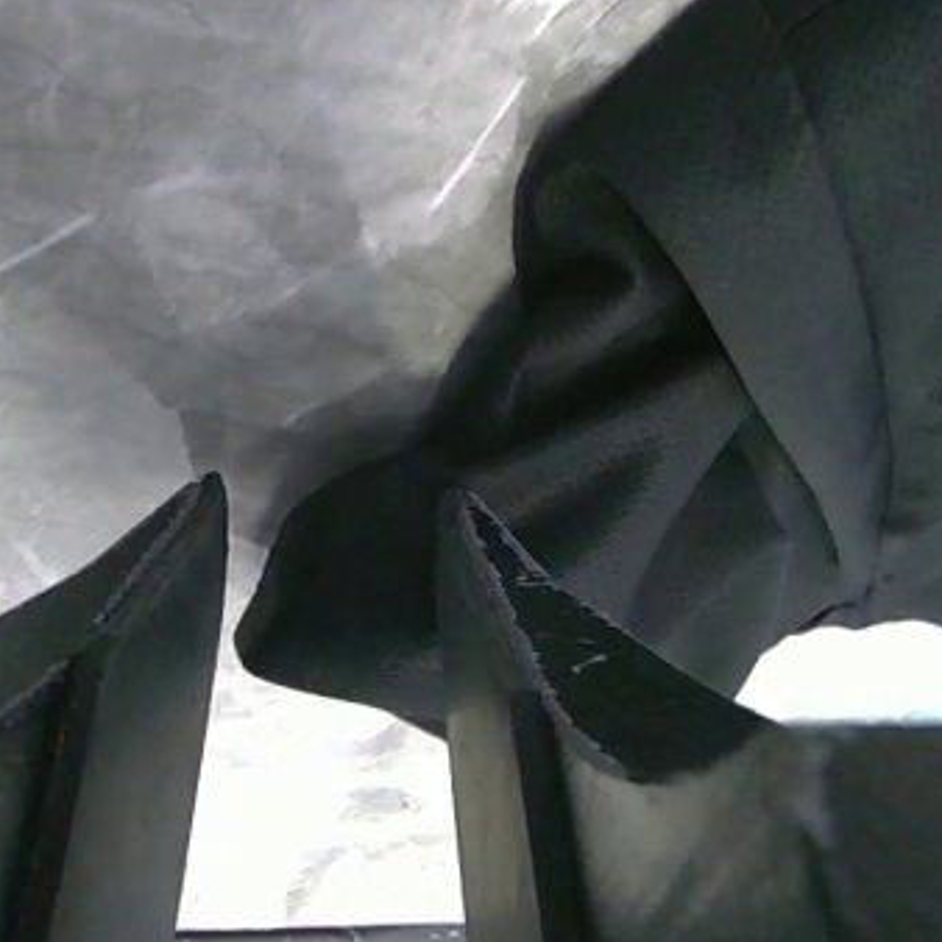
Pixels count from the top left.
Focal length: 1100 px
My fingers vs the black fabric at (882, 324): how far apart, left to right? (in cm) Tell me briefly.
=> 7.3 cm to the right or so.
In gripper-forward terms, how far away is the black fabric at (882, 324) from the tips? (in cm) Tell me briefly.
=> 1.7 cm forward.
